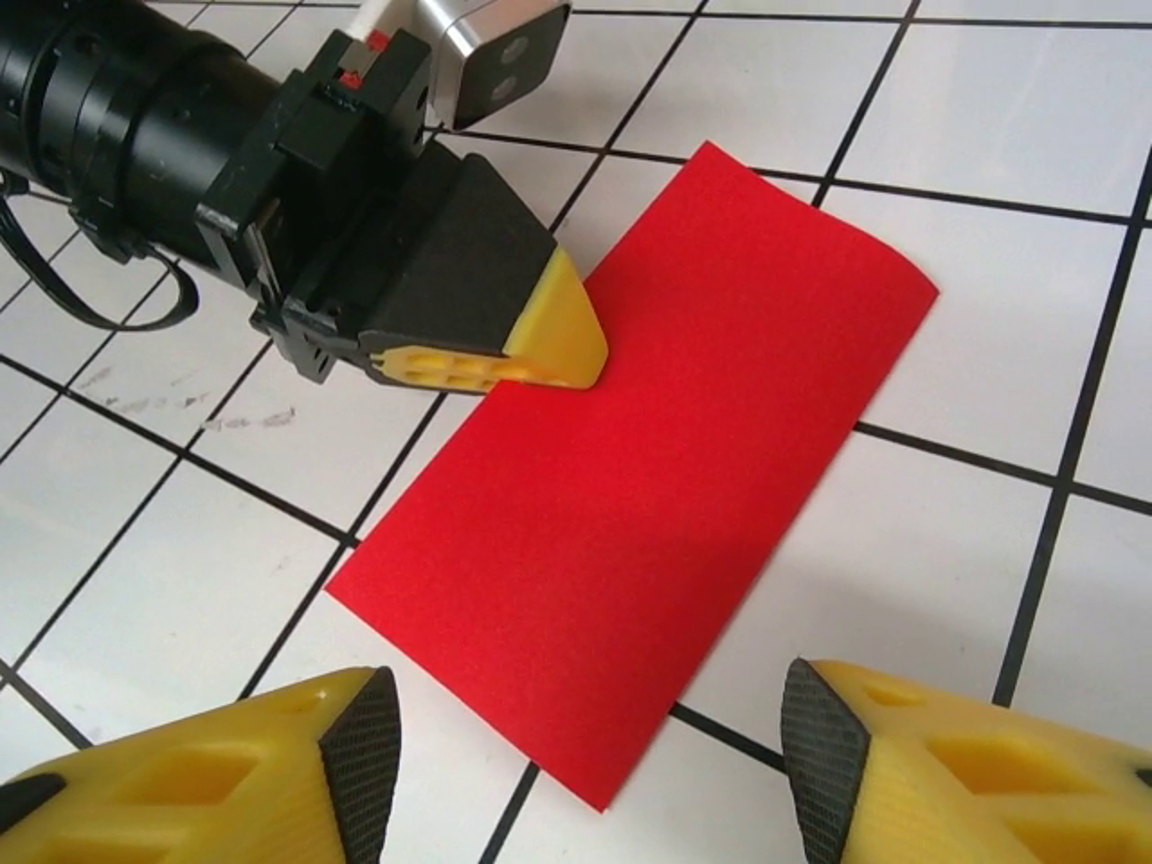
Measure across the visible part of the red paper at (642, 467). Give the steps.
Actual size: about 19.4 cm
Edges: (464, 701), (833, 219)
Apparent size = sqrt((833 - 464)^2 + (701 - 219)^2) = 607 px
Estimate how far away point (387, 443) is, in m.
0.268
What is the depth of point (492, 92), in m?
0.227
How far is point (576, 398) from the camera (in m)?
0.220
